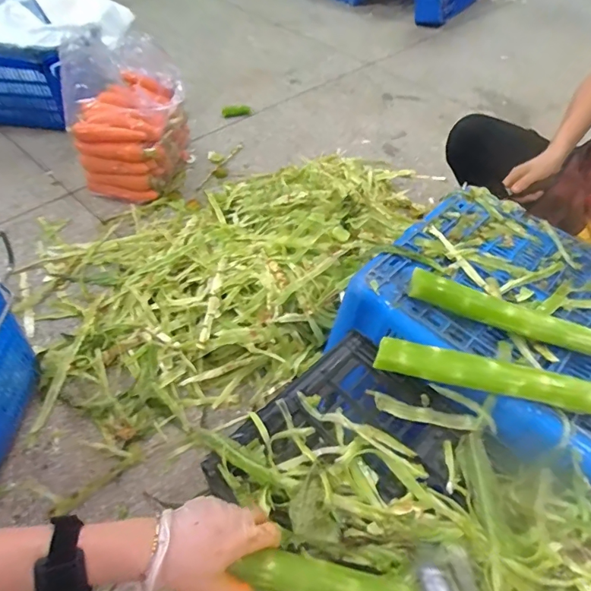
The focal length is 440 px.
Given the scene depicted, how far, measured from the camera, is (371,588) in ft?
1.409

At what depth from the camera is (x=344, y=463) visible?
1.744ft

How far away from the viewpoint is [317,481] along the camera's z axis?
50.5 centimetres

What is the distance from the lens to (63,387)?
0.917m

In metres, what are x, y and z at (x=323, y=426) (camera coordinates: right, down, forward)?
(0.036, 0.167, 0.565)

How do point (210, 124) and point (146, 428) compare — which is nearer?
point (146, 428)

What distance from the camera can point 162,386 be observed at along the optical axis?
3.007ft

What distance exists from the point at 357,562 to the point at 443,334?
1.038 feet

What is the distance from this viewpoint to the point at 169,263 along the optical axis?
43.00 inches

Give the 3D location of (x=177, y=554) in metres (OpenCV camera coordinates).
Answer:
(-0.103, 0.225, 0.387)

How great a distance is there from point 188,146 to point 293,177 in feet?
1.545

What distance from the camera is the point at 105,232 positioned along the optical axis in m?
1.184

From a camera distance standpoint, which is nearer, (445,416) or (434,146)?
(445,416)

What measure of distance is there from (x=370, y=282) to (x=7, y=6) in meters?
1.289

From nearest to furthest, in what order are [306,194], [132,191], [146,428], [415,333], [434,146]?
[415,333] < [146,428] < [306,194] < [132,191] < [434,146]

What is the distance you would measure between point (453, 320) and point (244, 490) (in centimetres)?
37.2

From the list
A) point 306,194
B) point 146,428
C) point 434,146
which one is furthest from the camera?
point 434,146

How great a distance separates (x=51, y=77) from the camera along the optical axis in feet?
4.097

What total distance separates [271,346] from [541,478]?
0.554 m

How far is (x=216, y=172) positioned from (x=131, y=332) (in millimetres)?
643

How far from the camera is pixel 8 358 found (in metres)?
0.804

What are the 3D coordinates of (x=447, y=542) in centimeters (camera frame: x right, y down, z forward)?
(16.2, 26.4, 47.6)

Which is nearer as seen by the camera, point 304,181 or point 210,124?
point 304,181
